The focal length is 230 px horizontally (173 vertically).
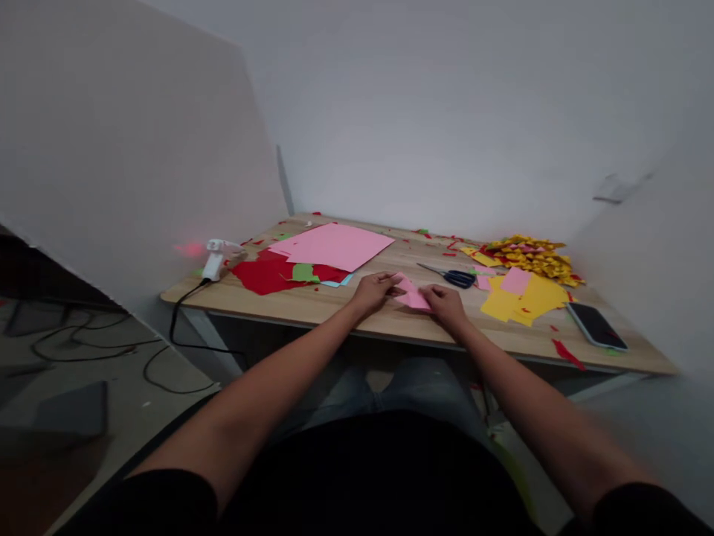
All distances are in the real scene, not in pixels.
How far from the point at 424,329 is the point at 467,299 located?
0.17 meters

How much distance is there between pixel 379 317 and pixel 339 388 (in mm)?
174

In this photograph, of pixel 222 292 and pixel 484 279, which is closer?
pixel 222 292

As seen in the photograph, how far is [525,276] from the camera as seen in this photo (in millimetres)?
599

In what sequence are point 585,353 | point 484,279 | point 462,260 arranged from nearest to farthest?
1. point 585,353
2. point 484,279
3. point 462,260

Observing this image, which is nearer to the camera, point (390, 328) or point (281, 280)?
point (390, 328)

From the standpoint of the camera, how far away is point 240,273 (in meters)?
0.56

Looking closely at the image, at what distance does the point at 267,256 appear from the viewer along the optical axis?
0.62 m

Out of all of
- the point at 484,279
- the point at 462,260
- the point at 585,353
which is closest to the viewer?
the point at 585,353

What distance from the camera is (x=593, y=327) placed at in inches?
17.38

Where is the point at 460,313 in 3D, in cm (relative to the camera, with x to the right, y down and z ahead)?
(18.4, 10.9, 38.9)

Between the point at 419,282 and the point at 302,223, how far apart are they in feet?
1.60

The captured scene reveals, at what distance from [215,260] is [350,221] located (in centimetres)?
47.5

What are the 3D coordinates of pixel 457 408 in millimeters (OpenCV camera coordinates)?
(176, 329, 390)

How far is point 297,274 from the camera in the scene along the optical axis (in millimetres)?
549

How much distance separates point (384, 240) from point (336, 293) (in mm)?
332

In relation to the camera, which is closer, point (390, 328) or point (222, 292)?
point (390, 328)

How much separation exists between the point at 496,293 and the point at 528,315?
9.6 centimetres

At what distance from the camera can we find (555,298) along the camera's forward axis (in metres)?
0.53

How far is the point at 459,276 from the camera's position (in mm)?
588

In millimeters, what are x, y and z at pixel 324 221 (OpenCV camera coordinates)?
(-109, -218, 840)

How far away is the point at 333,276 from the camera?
551 mm

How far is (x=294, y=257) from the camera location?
0.61 meters
